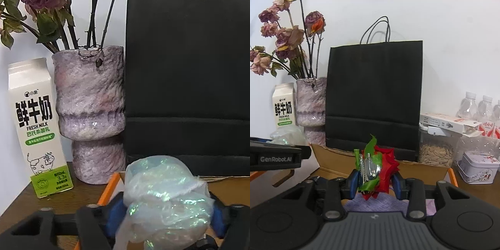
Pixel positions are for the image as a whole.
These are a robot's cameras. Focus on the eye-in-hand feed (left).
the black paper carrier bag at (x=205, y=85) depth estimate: 30.2 centimeters
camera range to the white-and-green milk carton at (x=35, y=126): 33.2 centimeters
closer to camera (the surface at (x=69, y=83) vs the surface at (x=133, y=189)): the surface at (x=133, y=189)
